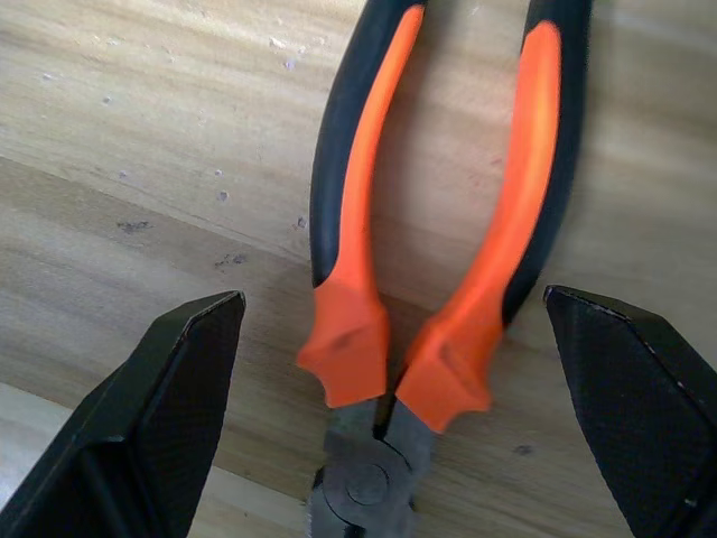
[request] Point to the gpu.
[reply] This photo doesn't show any gpu.
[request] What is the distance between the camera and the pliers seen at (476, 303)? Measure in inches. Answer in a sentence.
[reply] It's 3.6 in away.
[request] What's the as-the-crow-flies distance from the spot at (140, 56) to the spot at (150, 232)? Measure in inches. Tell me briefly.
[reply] Looks like 1.8 in.
